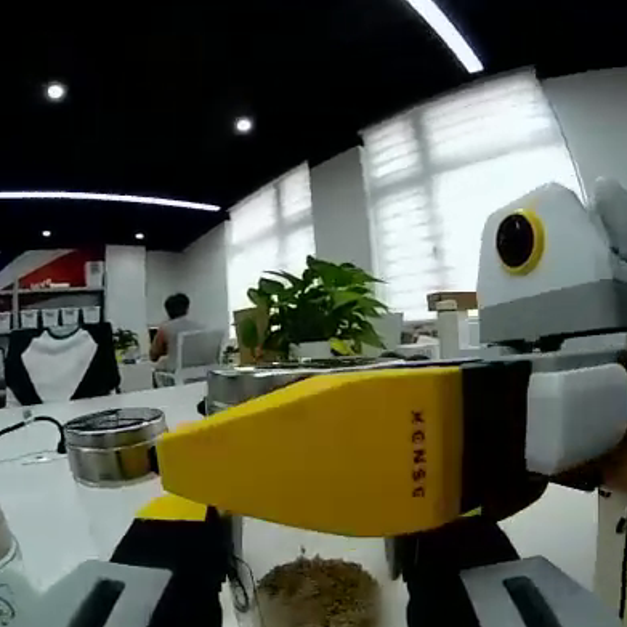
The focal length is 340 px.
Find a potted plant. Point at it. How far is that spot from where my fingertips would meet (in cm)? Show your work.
Where the fingertips would meet: pixel (309, 471), depth ≈ 12.4 cm
Potted plant: pixel (321, 310), depth ≈ 85.4 cm
Ahead = object depth − fingertip depth = 85.4 − 12.4 = 73.0 cm
Right of the fingertips ≈ 1.7 cm
Down from the fingertips ≈ -13.0 cm
Total distance = √(ahead² + right² + down²) = √(73.0² + 1.7² + (-13.0)²) = 74.2 cm
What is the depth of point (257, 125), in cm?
277.0
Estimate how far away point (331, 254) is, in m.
2.92
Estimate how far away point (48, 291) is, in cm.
354.6
